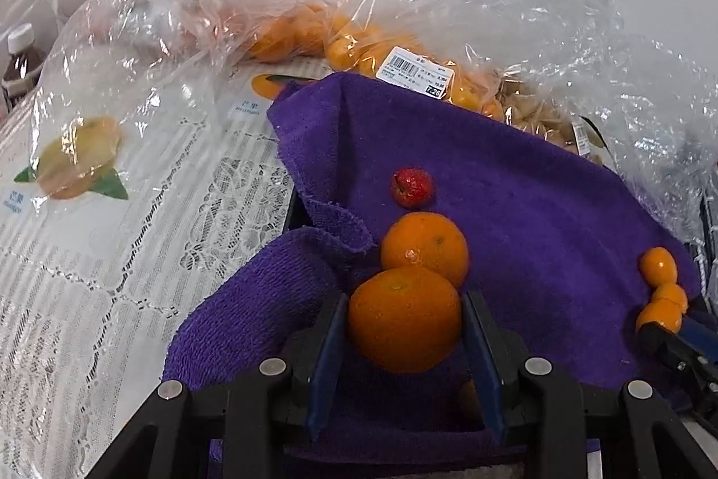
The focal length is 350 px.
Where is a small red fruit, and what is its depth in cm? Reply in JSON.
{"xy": [411, 187], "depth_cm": 19.1}
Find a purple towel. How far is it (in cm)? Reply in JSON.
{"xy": [524, 203], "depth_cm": 25.1}
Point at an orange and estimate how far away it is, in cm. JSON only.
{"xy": [404, 317], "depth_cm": 10.4}
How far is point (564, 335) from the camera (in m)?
0.180
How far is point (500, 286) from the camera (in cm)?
18.9
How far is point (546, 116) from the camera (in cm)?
30.4
